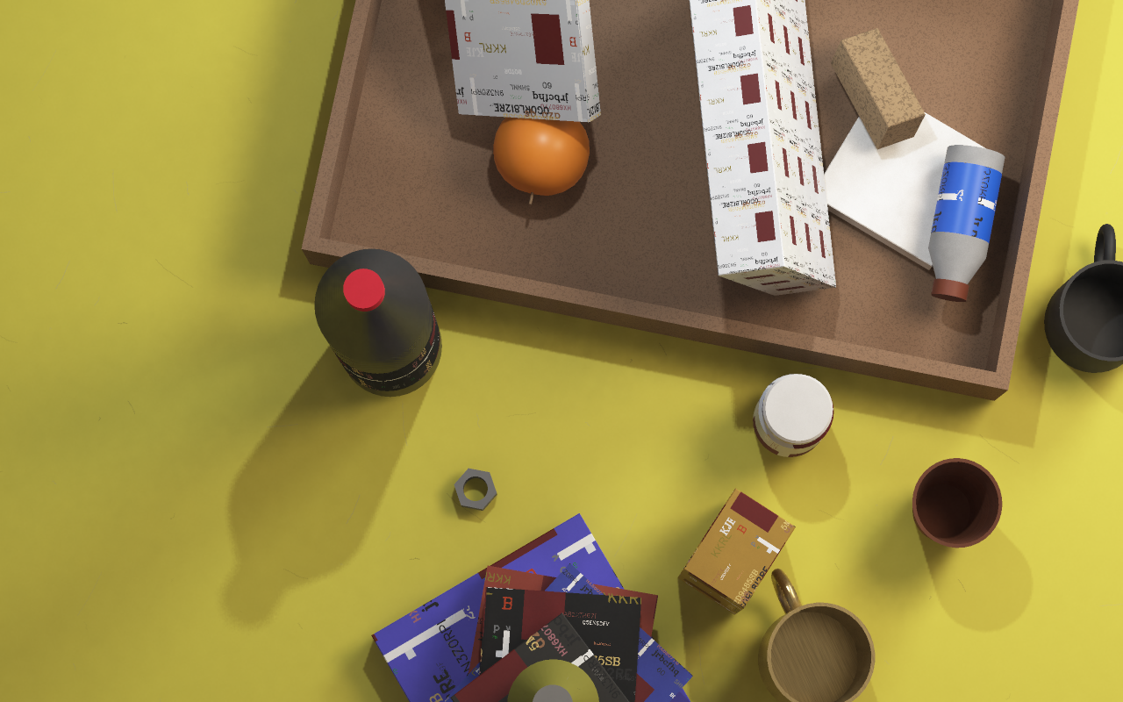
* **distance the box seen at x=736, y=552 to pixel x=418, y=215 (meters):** 0.42
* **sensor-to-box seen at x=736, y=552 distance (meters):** 2.20
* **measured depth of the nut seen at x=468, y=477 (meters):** 2.32
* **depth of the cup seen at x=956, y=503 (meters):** 2.33
